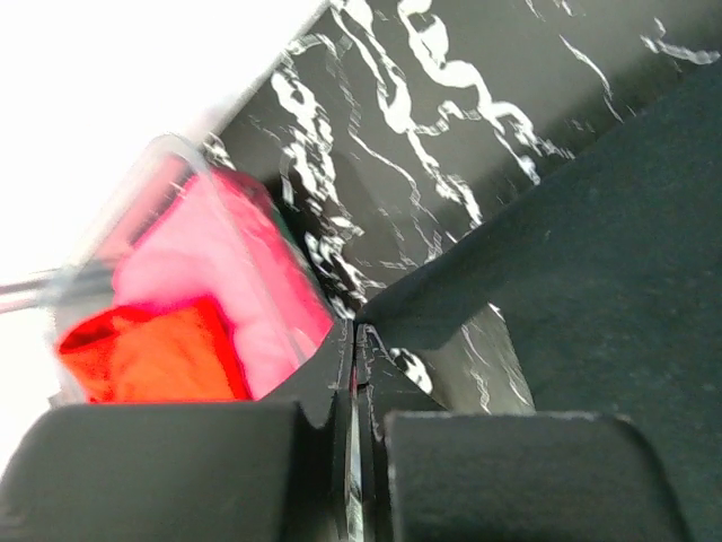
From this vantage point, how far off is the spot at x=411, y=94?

29 centimetres

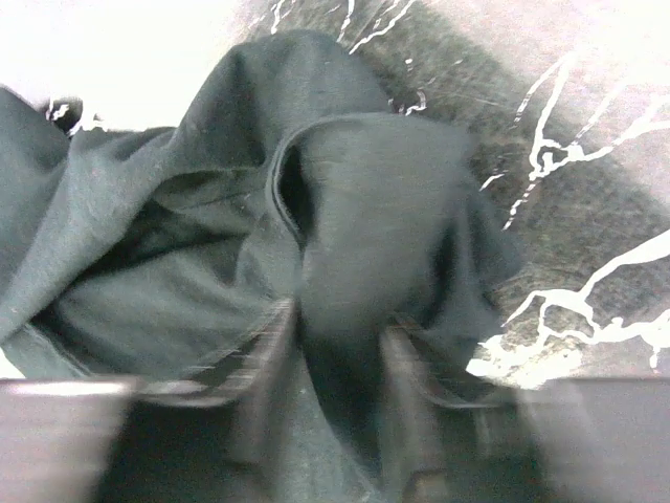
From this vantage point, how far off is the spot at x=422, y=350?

10 centimetres

